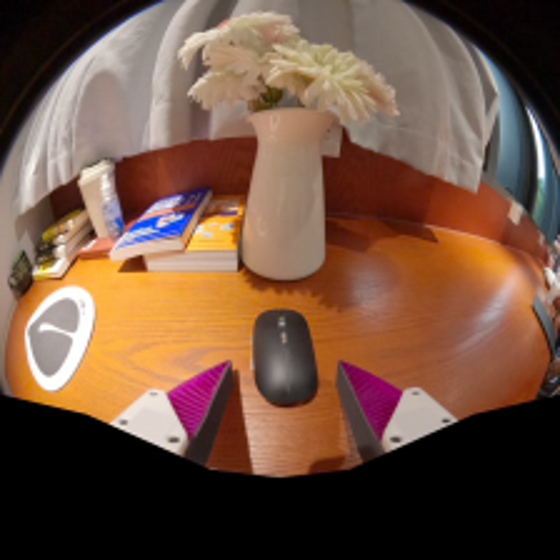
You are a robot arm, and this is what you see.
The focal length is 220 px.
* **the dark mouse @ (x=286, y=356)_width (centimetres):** 5.4
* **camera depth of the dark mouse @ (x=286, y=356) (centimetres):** 18.5
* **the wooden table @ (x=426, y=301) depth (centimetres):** 28.4
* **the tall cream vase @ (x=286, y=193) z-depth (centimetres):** 24.5
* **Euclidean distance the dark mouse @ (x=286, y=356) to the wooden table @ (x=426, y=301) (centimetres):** 24.5
